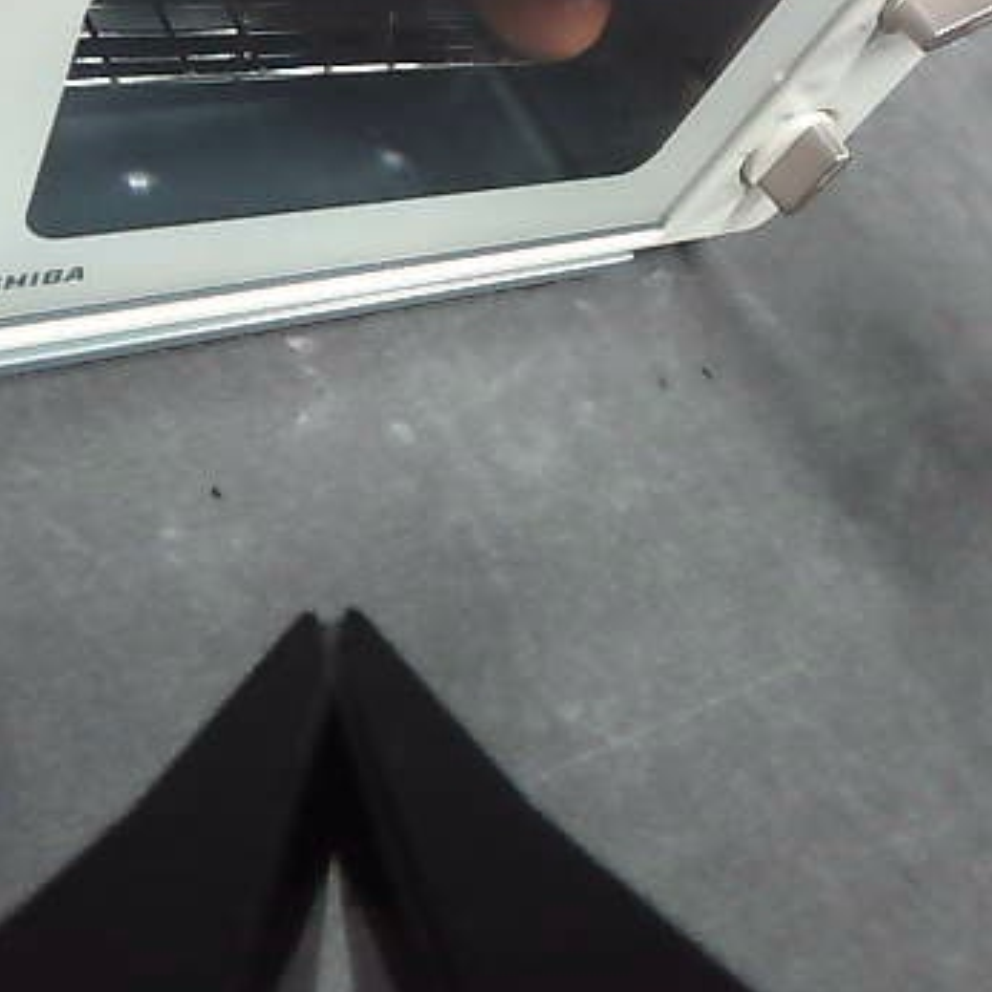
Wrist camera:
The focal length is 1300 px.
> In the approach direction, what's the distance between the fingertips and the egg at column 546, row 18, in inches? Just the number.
10.2
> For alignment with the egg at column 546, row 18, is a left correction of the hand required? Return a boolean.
False
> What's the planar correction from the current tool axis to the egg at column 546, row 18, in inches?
right 2.2 and up 1.1
